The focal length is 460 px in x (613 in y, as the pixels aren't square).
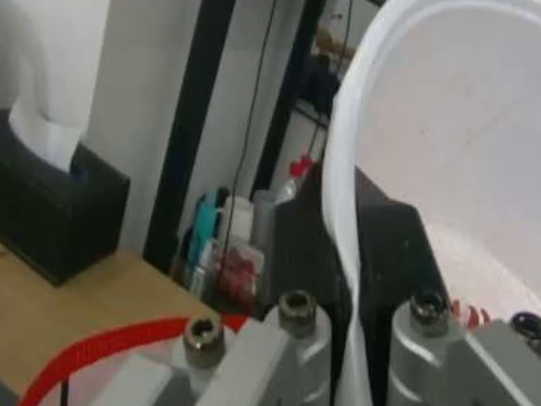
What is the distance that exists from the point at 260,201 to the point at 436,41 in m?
1.063

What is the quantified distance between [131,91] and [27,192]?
0.245 m

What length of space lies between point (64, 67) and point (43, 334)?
330 millimetres

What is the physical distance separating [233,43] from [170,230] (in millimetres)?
299

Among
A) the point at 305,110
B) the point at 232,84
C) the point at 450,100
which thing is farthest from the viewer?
the point at 305,110

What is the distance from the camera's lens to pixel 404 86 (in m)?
0.180

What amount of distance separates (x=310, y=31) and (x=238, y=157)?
0.333 m

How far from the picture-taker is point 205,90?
0.803 meters

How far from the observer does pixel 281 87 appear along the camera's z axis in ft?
4.159

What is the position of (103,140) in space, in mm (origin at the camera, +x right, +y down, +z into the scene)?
(-272, -77, 768)

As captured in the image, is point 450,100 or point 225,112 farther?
point 225,112

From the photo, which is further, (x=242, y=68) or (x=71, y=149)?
(x=242, y=68)

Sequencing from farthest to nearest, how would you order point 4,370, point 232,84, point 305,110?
point 305,110
point 232,84
point 4,370

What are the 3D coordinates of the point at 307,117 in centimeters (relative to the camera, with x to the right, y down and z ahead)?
(13.3, -22.8, 162.2)

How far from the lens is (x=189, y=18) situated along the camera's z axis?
86.4 centimetres

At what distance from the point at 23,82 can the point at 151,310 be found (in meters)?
0.369

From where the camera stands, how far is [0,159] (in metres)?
0.607

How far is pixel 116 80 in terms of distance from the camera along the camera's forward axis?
74.9 centimetres

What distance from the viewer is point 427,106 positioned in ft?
0.618

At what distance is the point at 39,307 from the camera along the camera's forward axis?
578mm

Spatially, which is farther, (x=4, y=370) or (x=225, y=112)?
(x=225, y=112)

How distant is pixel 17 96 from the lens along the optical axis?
77.8cm

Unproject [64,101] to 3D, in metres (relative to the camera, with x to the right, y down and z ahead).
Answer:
(-0.323, -0.120, 0.740)
